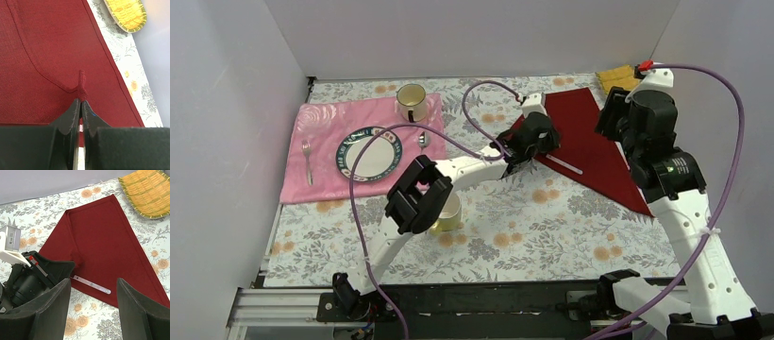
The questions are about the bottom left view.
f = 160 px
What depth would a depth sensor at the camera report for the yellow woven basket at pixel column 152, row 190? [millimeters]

approximately 545 mm

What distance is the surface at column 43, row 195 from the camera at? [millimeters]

approximately 632 mm

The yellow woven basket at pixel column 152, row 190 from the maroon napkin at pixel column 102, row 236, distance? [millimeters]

approximately 238 mm

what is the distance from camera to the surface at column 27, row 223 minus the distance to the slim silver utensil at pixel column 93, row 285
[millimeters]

approximately 130 mm

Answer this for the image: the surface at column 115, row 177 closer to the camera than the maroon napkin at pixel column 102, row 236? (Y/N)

N

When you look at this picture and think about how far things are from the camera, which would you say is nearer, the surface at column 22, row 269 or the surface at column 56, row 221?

the surface at column 22, row 269

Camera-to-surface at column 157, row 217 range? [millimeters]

approximately 477 mm

